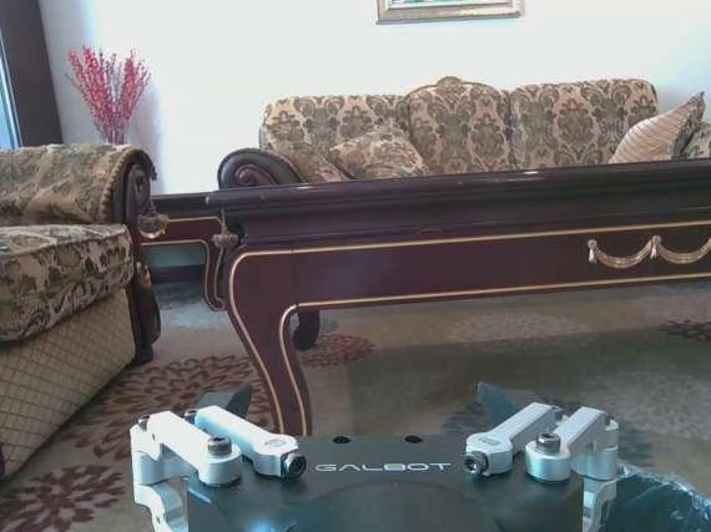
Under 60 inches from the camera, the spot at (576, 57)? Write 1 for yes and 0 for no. 0
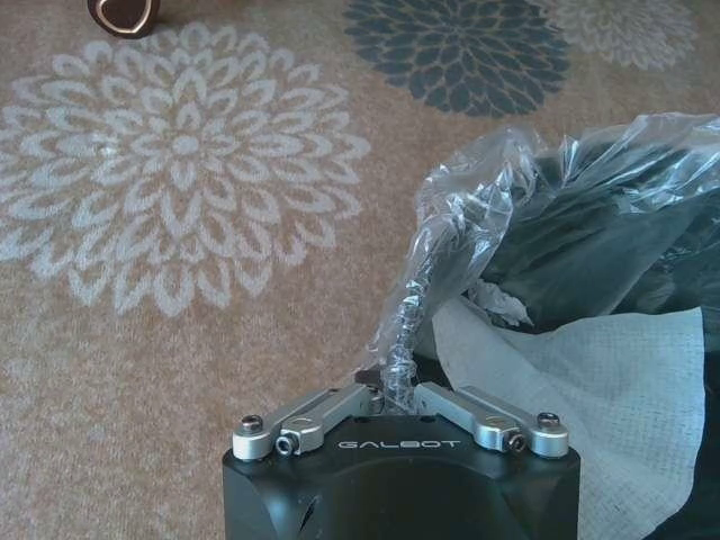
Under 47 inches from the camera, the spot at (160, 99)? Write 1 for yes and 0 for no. 1
